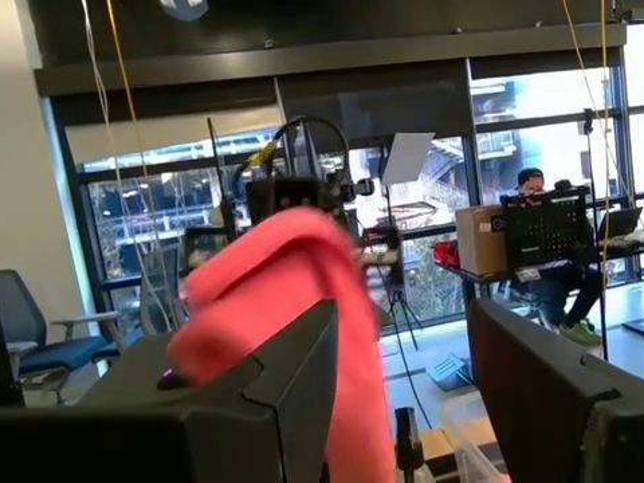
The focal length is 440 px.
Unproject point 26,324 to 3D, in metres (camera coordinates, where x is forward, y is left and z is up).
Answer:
(2.975, 1.878, -0.528)

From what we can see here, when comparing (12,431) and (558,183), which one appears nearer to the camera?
(12,431)

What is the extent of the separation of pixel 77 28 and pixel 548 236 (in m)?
3.45

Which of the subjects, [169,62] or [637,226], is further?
[169,62]

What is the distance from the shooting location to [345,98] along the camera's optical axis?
11.416 feet

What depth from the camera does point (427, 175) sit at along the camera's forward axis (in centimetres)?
360.2

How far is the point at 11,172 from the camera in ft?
10.50

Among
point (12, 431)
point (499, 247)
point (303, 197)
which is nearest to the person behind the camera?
point (12, 431)

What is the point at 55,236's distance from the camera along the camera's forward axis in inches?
129.20

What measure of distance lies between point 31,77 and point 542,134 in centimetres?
394.8

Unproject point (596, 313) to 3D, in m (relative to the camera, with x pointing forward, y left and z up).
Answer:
(2.950, -1.992, -0.523)

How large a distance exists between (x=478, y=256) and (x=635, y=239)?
1.01 metres

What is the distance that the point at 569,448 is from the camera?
0.06 meters

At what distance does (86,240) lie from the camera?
11.321ft

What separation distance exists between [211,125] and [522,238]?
7.523 ft

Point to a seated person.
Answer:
(530, 180)

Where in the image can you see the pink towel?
(264, 298)

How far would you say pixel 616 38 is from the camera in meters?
3.55

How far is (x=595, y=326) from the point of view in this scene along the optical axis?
2.88 m
